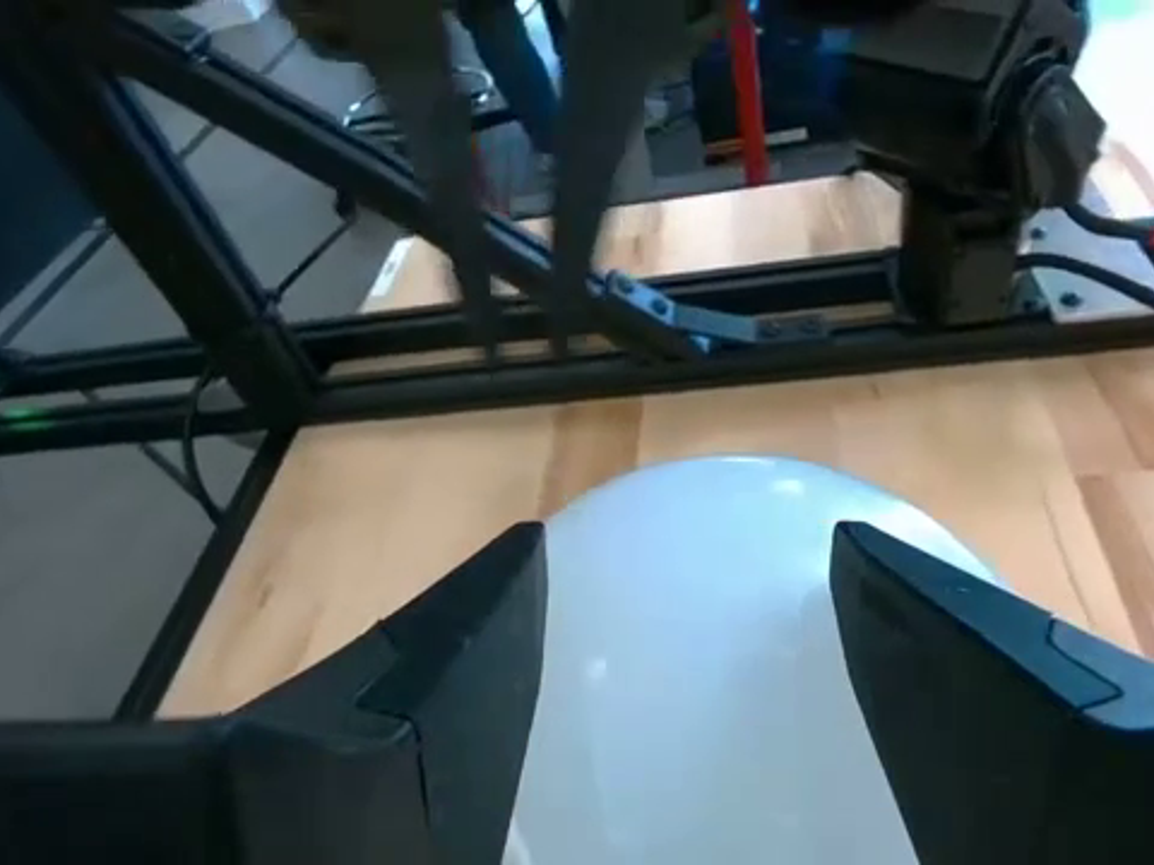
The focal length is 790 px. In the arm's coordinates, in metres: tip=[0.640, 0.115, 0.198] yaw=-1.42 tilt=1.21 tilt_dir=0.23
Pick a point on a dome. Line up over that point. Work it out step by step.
Dome: pixel (717, 649)
Where the gripper would land: (731, 632)
Offset right in the image ≈ -0.002 m
Offset up in the image ≈ -0.003 m
Image right, in the arm's axes = (cos(yaw), sin(yaw)) = (cos(-1.42), sin(-1.42)) = (0.150, -0.989)
Image up, in the arm's axes = (-sin(yaw), cos(yaw)) = (0.989, 0.150)
Move = offset right × image right + offset up × image up = -0.002 × (0.150, -0.989) + (-0.003) × (0.989, 0.150) = (-0.003, 0.002) m
Target = tip + move = (0.640, 0.115) + (-0.003, 0.002) = (0.637, 0.117) m
Length of the move = √((-0.003)² + 0.002²) = 0.004 m
Lined up before moving (within 0.02 m)? 0.004 < 0.02, so yes
